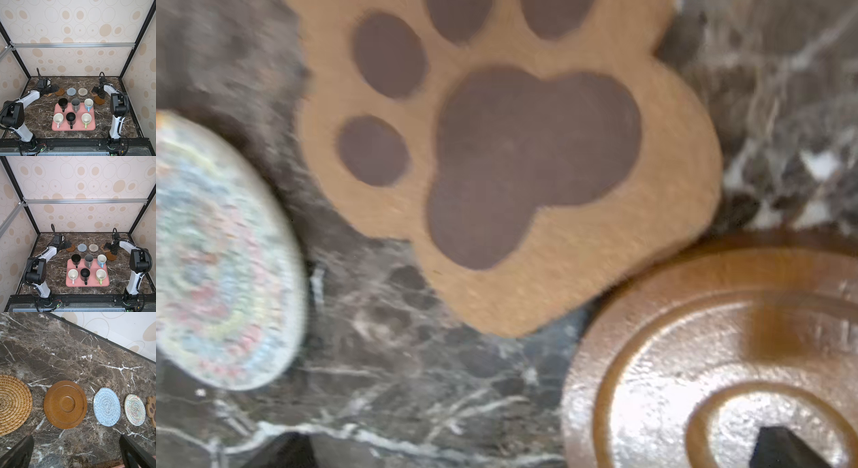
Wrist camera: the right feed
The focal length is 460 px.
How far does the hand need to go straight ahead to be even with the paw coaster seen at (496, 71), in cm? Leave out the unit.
5.3
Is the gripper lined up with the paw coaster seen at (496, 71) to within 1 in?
no
